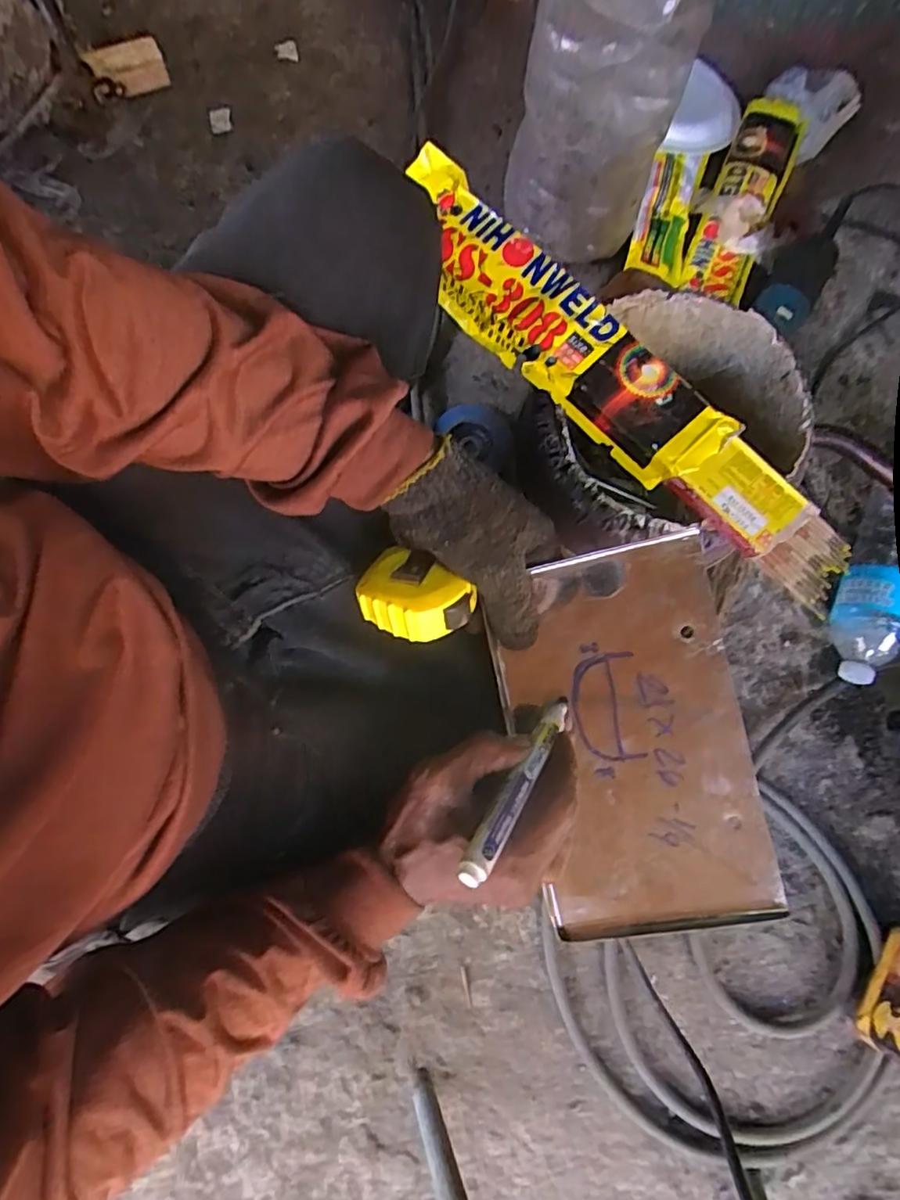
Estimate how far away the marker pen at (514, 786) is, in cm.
33.9
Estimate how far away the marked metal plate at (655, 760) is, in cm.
38.0
